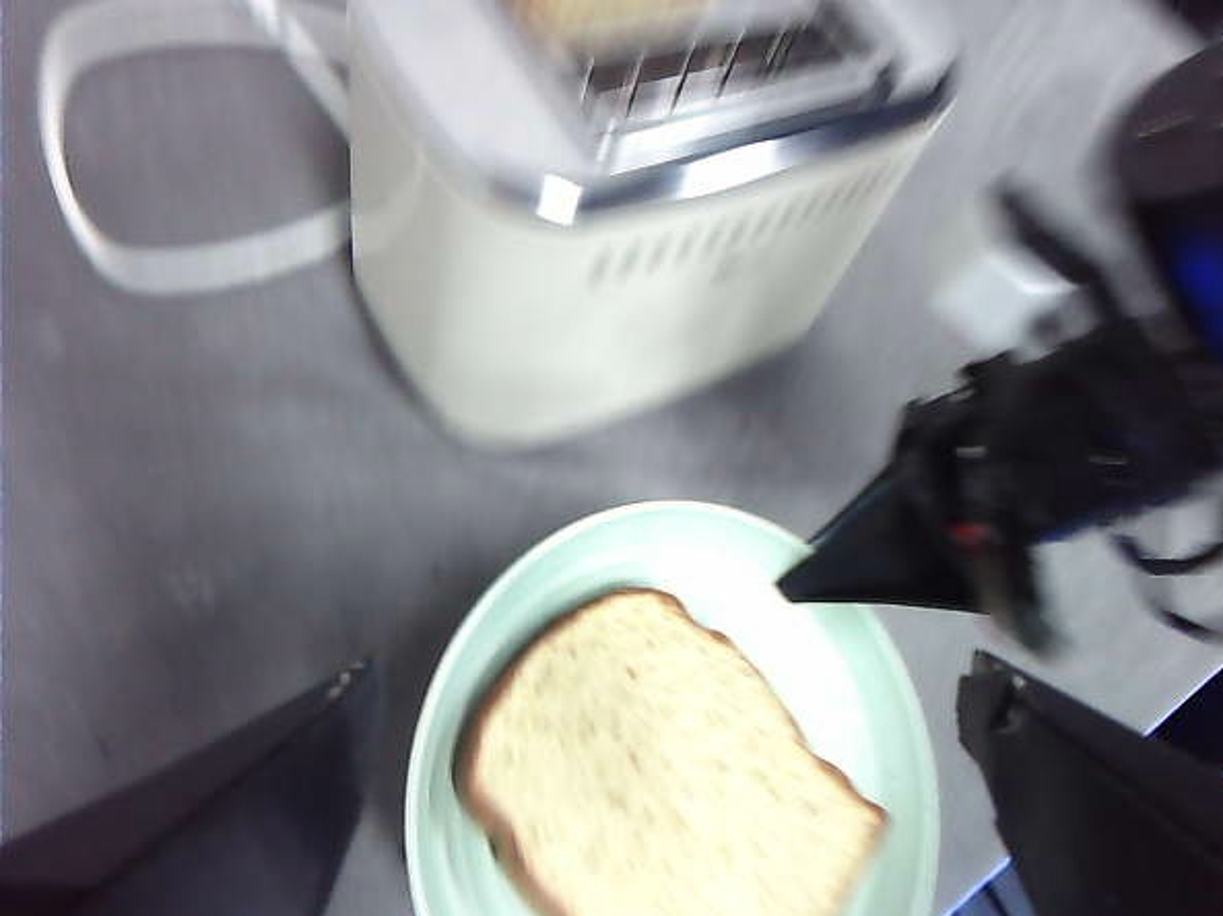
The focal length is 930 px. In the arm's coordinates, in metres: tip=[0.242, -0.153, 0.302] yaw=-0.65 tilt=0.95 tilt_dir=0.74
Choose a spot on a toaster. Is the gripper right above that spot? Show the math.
Toaster: pixel (607, 215)
Going straight down, the gripper lands at: (529, 903)
Gap right in the image: about 0.002 m
Gap up in the image: about 0.220 m
Image right, in the arm's axes = (cos(yaw), sin(yaw)) = (cos(-0.65), sin(-0.65)) = (0.796, -0.605)
Image up, in the arm's axes = (-sin(yaw), cos(yaw)) = (0.605, 0.796)
Move = gap right * image right + gap up * image up = 0.002 * (0.796, -0.605) + 0.220 * (0.605, 0.796) = (0.135, 0.174) m
New position = tip + move = (0.242, -0.153) + (0.135, 0.174) = (0.377, 0.021) m
Distance to move = sqrt(0.135^2 + 0.174^2) = 0.220 m
Lined up (within 0.02 m)? 0.220 >= 0.02, so no
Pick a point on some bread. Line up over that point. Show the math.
Bread: pixel (652, 799)
Going straight down, the gripper lands at: (529, 903)
Gap right in the image: about 0.036 m
Gap up in the image: about 0.031 m
Image right, in the arm's axes = (cos(yaw), sin(yaw)) = (cos(-0.65), sin(-0.65)) = (0.796, -0.605)
Image up, in the arm's axes = (-sin(yaw), cos(yaw)) = (0.605, 0.796)
Move = gap right * image right + gap up * image up = 0.036 * (0.796, -0.605) + 0.031 * (0.605, 0.796) = (0.047, 0.003) m
New position = tip + move = (0.242, -0.153) + (0.047, 0.003) = (0.289, -0.150) m
Distance to move = sqrt(0.047^2 + 0.003^2) = 0.047 m
Already lined up (within 0.02 m)? 0.047 >= 0.02, so no
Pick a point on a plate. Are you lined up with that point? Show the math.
Plate: pixel (828, 659)
Going straight down, the gripper lands at: (529, 903)
Gap right in the image: about 0.119 m
Gap up in the image: about 0.104 m
Image right, in the arm's axes = (cos(yaw), sin(yaw)) = (cos(-0.65), sin(-0.65)) = (0.796, -0.605)
Image up, in the arm's axes = (-sin(yaw), cos(yaw)) = (0.605, 0.796)
Move = gap right * image right + gap up * image up = 0.119 * (0.796, -0.605) + 0.104 * (0.605, 0.796) = (0.158, 0.011) m
New position = tip + move = (0.242, -0.153) + (0.158, 0.011) = (0.400, -0.142) m
Distance to move = sqrt(0.158^2 + 0.011^2) = 0.158 m
Lined up (within 0.02 m)? 0.158 >= 0.02, so no
